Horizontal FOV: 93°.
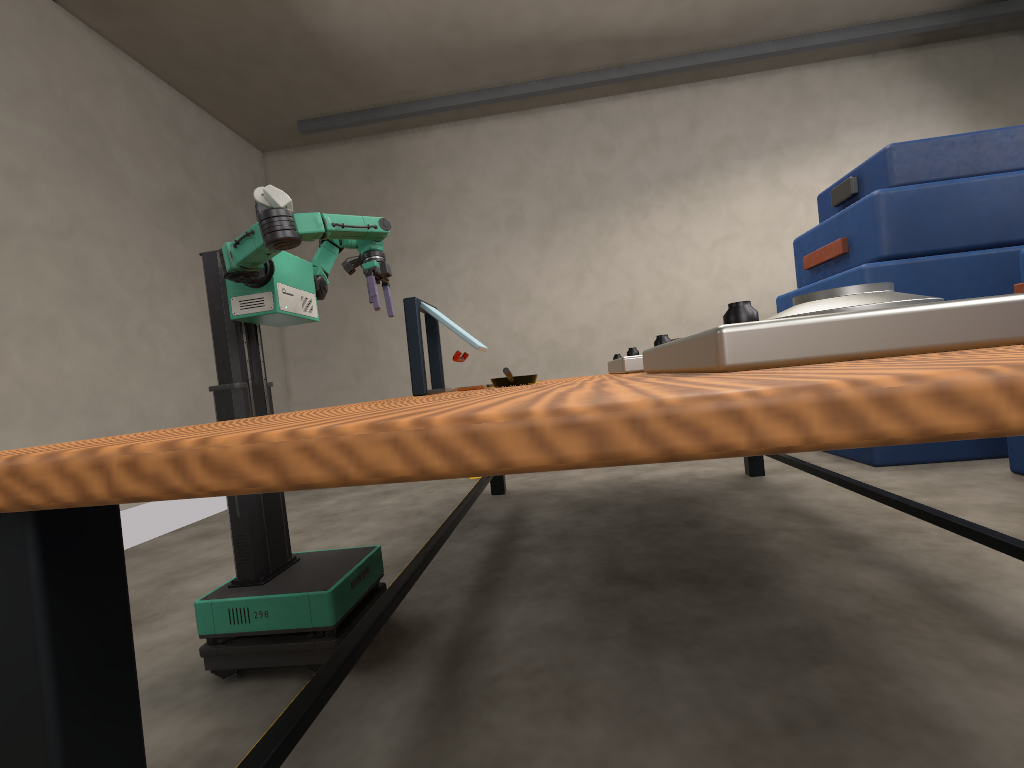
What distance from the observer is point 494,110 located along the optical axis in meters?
6.41

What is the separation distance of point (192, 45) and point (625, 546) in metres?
5.99

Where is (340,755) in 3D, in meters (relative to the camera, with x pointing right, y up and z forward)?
(-0.386, -0.836, 1.098)

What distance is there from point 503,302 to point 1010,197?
15.616 ft

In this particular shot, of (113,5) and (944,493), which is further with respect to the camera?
(113,5)

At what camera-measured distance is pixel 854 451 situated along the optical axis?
3.37m

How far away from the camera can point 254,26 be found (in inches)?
180.59

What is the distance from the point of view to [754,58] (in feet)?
18.45

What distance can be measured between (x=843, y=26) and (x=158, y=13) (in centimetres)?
693.6

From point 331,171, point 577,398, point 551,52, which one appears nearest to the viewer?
point 577,398

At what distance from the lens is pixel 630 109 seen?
630.9 centimetres

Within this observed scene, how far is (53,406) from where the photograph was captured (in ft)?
12.43

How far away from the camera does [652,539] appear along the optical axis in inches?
89.52

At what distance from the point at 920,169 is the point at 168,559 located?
5.33 metres

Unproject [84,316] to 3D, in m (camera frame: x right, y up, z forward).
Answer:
(-3.595, 0.568, 4.103)

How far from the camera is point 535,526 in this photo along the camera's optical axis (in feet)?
8.69

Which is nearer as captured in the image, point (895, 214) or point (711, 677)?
point (711, 677)

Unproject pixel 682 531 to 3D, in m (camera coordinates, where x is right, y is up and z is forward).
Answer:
(0.819, -0.708, 2.342)

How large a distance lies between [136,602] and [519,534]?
1.73m

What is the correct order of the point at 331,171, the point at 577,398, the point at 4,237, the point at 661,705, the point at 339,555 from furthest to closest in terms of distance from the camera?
the point at 331,171
the point at 4,237
the point at 339,555
the point at 661,705
the point at 577,398

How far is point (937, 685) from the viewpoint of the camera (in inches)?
44.63

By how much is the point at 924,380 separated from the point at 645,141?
688.5 centimetres

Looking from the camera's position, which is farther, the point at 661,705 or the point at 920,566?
the point at 920,566
